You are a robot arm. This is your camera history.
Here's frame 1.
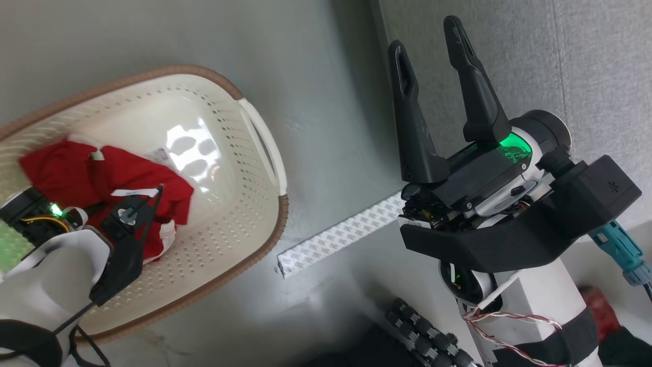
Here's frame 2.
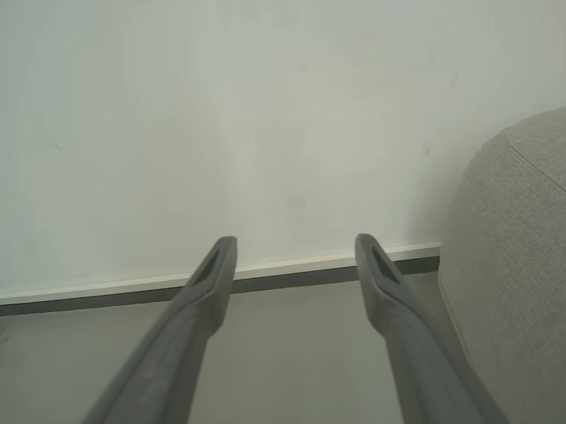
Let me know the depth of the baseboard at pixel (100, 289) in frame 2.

66 cm

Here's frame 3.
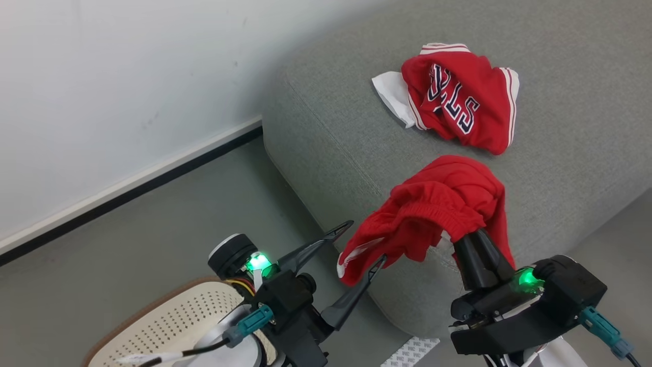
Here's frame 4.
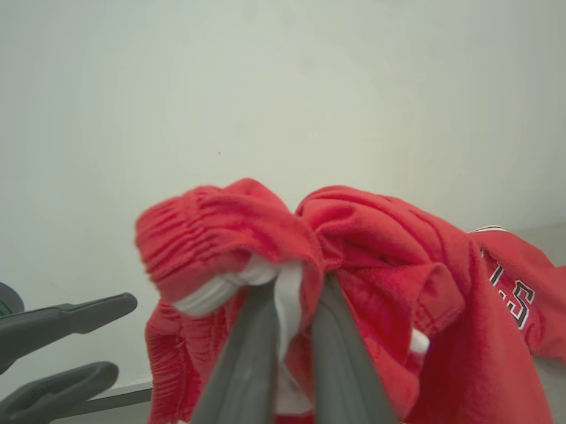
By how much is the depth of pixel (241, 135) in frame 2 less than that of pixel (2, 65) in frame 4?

11 cm

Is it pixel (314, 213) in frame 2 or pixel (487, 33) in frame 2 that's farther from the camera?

pixel (314, 213) in frame 2

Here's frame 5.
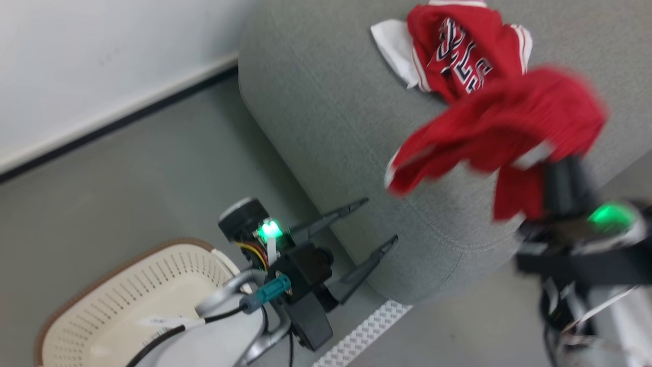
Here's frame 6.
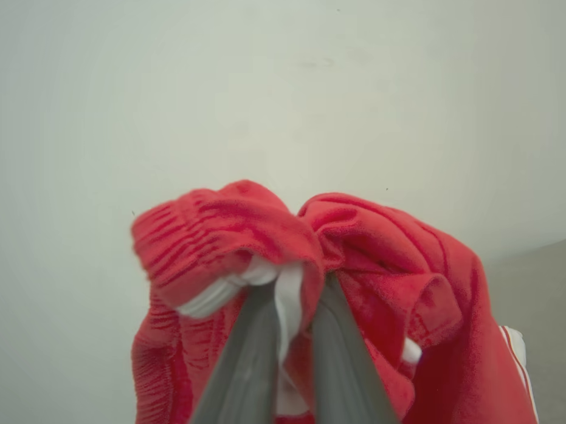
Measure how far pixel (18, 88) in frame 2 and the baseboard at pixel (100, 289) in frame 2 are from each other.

41 cm

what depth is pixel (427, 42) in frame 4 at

59 cm

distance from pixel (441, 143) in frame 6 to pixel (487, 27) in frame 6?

29 cm

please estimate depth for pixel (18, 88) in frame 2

42 cm

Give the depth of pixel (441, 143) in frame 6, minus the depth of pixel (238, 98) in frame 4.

11 cm

